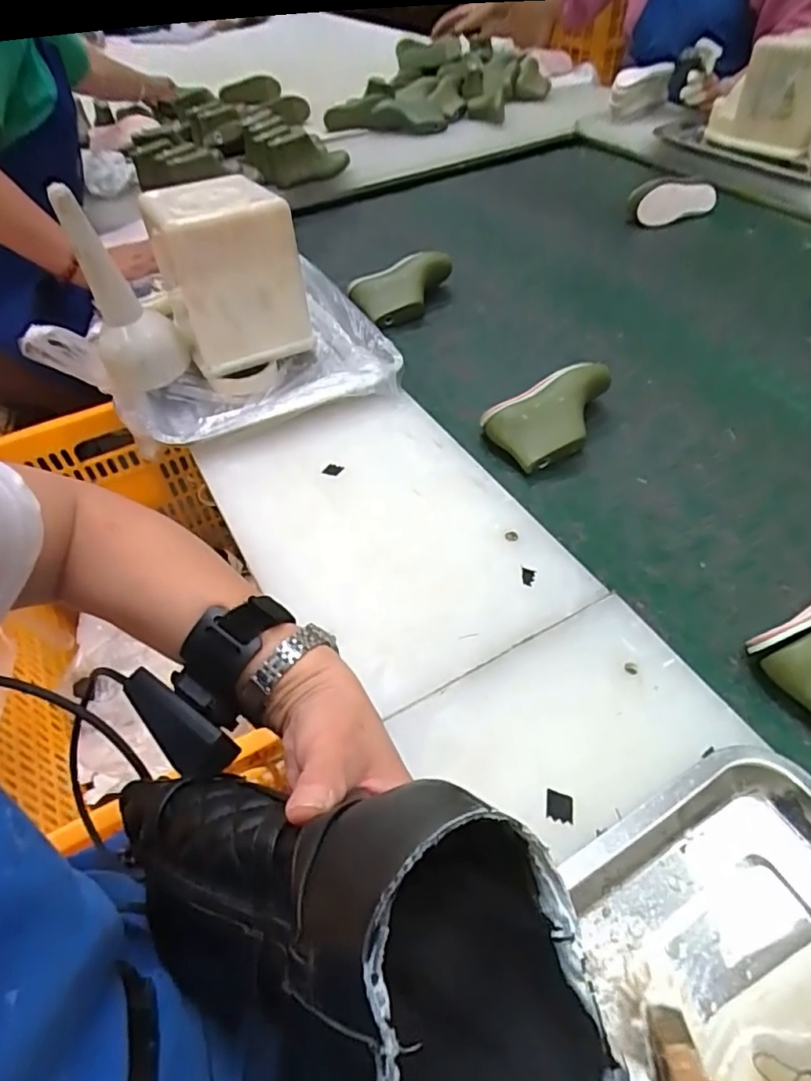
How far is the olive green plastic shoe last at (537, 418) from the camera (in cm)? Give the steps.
Edge pixels: (485, 437), (608, 368)
Actual span ≈ 15.6 cm
Apparent span = √((608 − 485)² + (437 − 368)²) = 141 px
Focal length ≈ 580 px
Distance = focal length × actual span / apparent span = 580 × 15.6 / 141 = 64.2 cm
